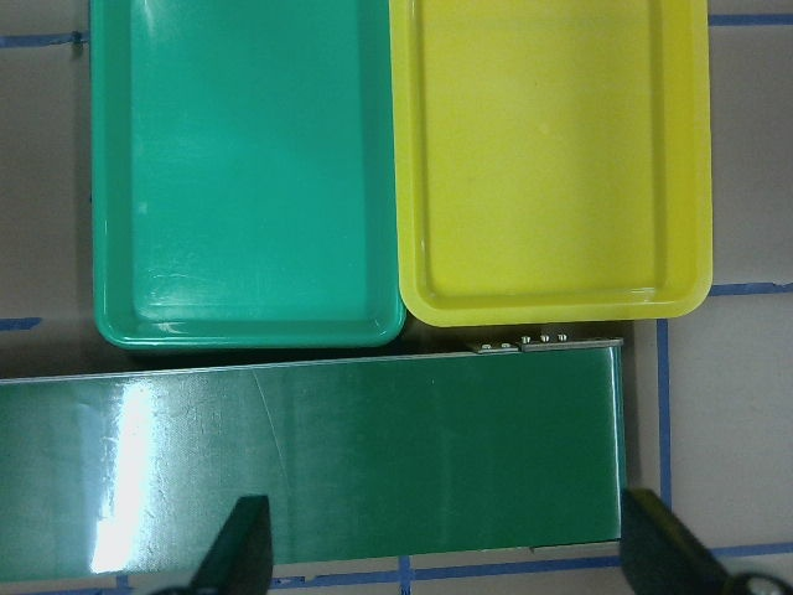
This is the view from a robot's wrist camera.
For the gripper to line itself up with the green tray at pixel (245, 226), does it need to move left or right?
left

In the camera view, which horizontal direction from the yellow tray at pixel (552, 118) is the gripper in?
left

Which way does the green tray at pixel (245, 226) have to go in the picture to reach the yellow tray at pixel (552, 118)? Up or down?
up

